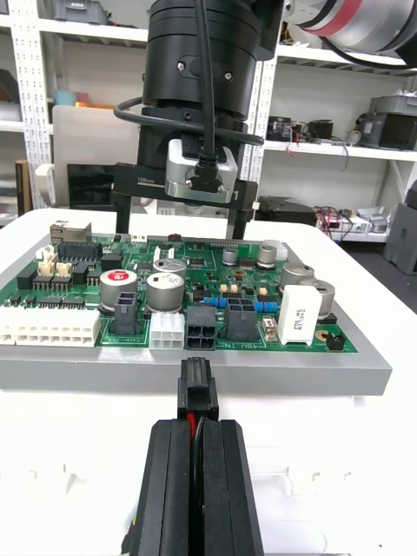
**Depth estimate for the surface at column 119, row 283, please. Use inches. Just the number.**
6.3

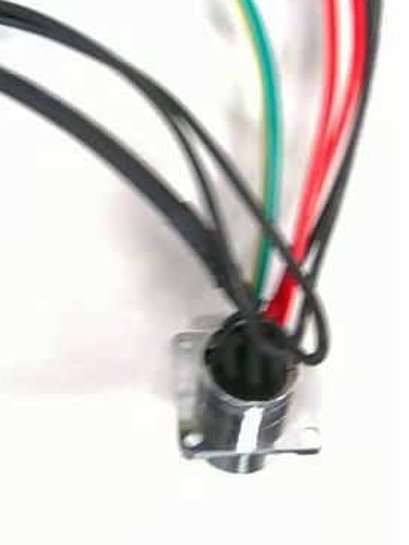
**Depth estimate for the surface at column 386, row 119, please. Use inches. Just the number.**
5.0

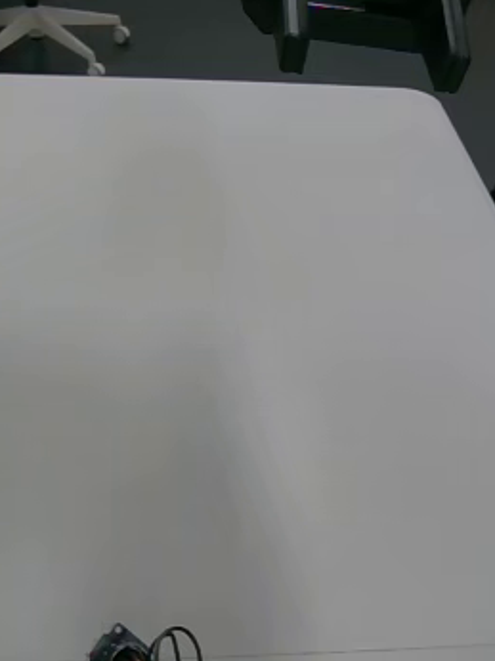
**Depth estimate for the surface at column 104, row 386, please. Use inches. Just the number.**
24.8

